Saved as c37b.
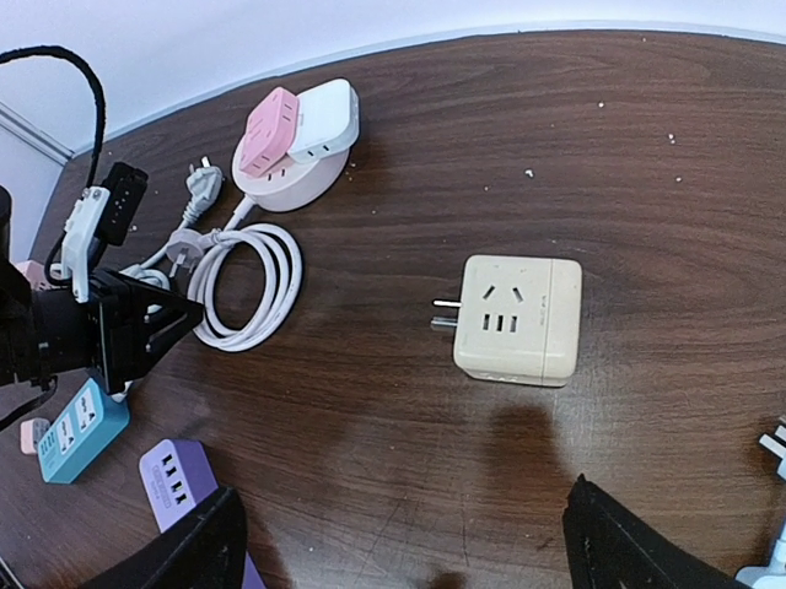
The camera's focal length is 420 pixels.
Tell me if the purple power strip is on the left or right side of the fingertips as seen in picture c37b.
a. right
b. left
b

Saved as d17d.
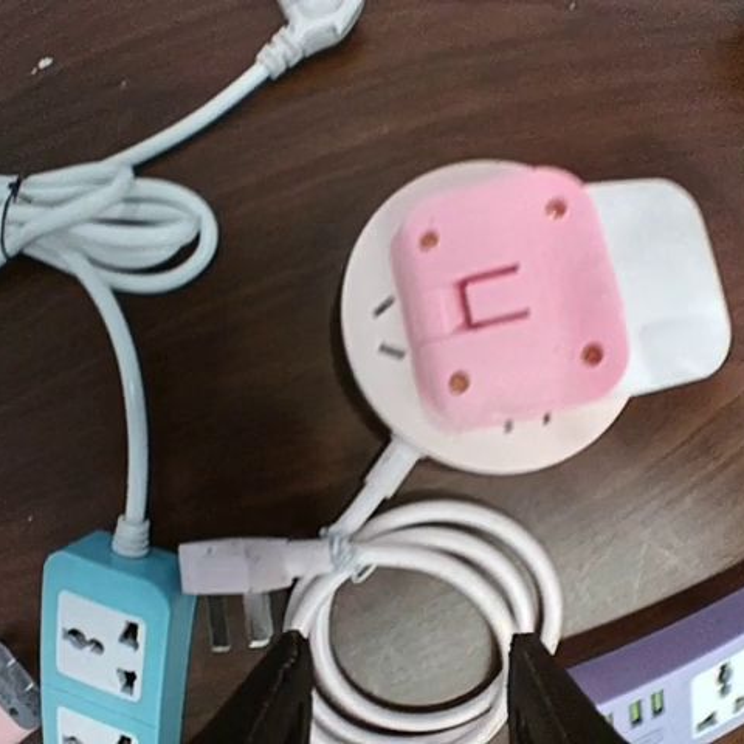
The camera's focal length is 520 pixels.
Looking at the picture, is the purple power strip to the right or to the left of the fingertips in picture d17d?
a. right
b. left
a

